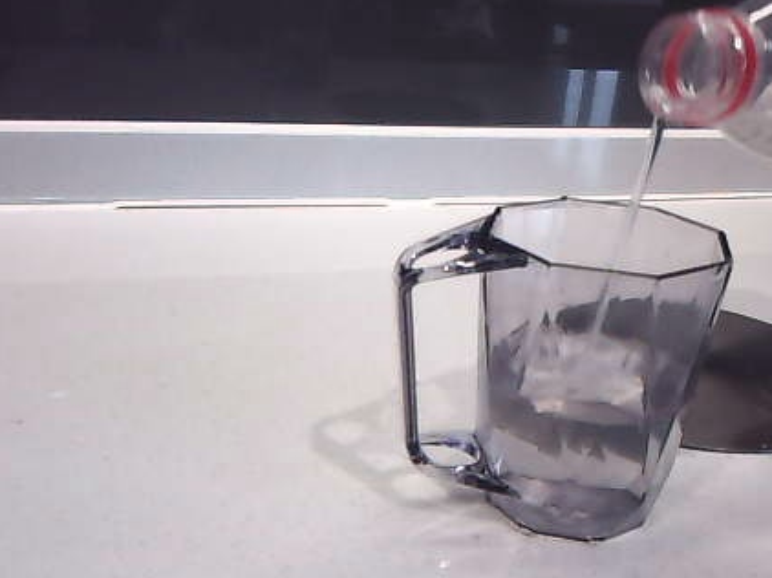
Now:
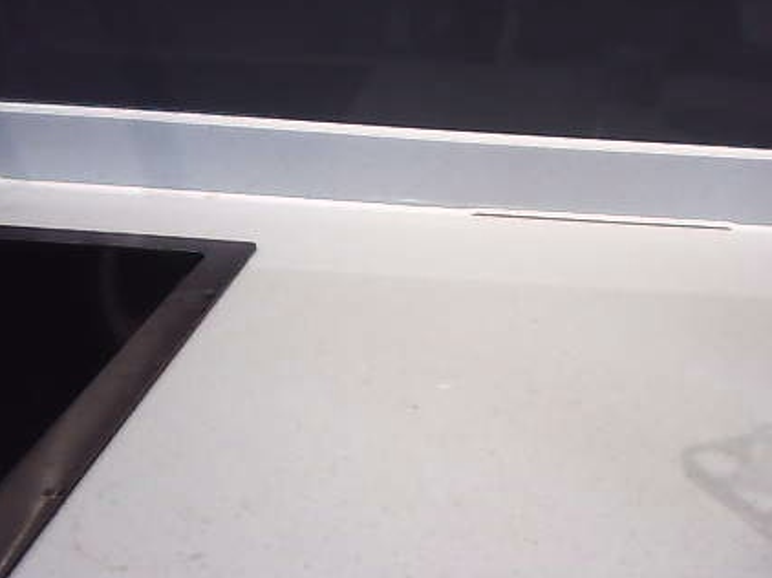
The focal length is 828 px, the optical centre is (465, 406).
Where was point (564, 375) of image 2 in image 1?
[198, 366]
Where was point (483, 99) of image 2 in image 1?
[113, 86]
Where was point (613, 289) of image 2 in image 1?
[263, 274]
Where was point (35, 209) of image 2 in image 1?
out of view
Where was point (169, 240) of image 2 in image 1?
out of view
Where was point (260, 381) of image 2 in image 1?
out of view
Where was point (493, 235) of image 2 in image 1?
[138, 228]
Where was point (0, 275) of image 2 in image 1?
out of view
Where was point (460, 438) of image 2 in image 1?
[70, 447]
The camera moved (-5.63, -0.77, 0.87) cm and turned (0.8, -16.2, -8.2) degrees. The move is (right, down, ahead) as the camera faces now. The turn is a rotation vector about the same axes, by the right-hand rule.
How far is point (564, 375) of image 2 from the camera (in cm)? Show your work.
In image 1: (198, 366)
Lens distortion: small
With the camera's turn undone = (198, 366) rotated by (-0.8, 16.2, 8.2) degrees = (447, 360)
Parallax in x = 447 − 564 = -117 px
Pixels from centre = 447 − 465 = -18 px
Depth = (focal length × move right − pixels from centre × move ahead) / parallax = (828 × (-5.63) − (-18) × 0.87) / (-117) = (-4661.64 − (-15.66)) / (-117) = -4645.98 / (-117) = 39.7 cm
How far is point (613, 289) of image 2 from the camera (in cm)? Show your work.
In image 1: (263, 274)
Lens distortion: small
With the camera's turn undone = (263, 274) rotated by (-0.8, 16.2, 8.2) degrees = (520, 279)
Parallax in x = 520 − 613 = -93 px
Pixels from centre = 520 − 465 = 55 px
Depth = (focal length × move right − pixels from centre × move ahead) / parallax = (828 × (-5.63) − 55 × 0.87) / (-93) = (-4661.64 − 47.85) / (-93) = -4709.49 / (-93) = 50.6 cm
